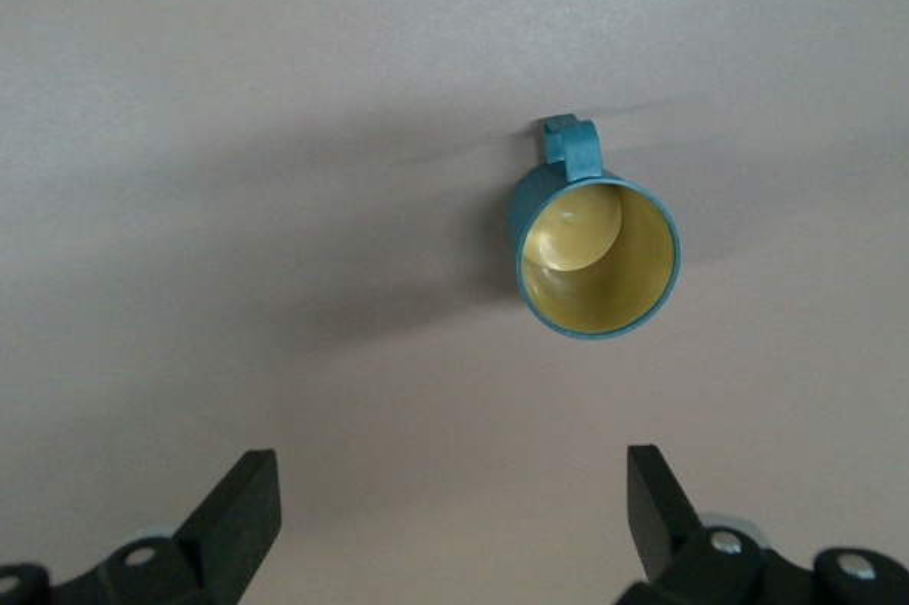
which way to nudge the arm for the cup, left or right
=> right
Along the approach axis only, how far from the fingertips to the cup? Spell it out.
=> nine inches
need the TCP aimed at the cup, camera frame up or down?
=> up
